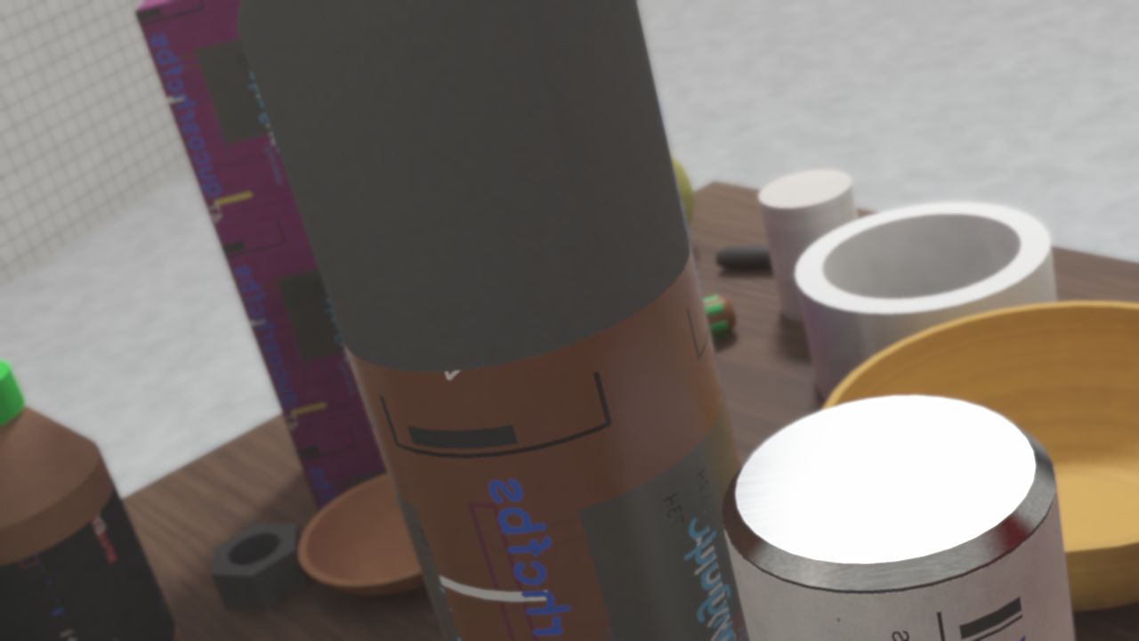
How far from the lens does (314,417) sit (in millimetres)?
573

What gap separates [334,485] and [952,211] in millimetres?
274

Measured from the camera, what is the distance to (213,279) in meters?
3.477

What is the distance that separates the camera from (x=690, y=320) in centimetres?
34.4

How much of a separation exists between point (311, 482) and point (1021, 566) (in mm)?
344

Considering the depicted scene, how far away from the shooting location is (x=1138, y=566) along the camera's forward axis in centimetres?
38.9

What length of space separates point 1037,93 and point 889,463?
3.166 m

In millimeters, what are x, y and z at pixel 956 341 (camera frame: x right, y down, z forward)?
(136, 7, 513)

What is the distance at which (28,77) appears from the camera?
3893 mm

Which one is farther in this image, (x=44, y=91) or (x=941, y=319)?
(x=44, y=91)

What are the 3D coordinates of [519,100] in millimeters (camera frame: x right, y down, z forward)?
(-10, -45, 297)

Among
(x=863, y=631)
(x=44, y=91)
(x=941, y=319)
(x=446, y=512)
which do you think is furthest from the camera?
(x=44, y=91)

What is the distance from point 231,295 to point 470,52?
315.6 cm

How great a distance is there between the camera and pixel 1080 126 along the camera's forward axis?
3.055 m

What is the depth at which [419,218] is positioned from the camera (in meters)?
0.306

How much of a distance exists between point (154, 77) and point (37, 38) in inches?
17.14

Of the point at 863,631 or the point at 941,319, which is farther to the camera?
the point at 941,319

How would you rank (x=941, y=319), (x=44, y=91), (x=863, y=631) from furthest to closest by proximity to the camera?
(x=44, y=91)
(x=941, y=319)
(x=863, y=631)

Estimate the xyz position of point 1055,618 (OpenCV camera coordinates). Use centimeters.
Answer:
(10.5, 6.5, 31.7)

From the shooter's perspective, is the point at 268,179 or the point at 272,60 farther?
the point at 268,179

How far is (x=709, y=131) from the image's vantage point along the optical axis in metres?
3.587

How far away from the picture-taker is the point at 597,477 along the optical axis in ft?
1.094

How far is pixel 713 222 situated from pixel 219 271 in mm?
2901
